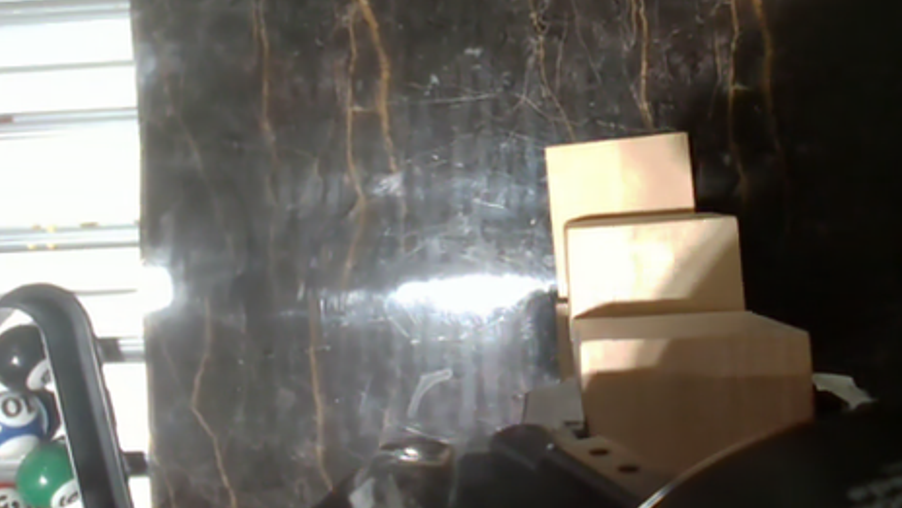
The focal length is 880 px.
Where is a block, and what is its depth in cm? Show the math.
Position in the image: (694, 376)
Opposite edges: (584, 392), (811, 392)
Size in the image = 811 - 584 = 227 px
Real size: about 4.4 cm
Depth = focal length * real size / size in the image = 880 * 4.4 / 227 = 17.1 cm
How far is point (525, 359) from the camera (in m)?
0.34
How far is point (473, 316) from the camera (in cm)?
33.8
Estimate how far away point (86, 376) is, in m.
0.34
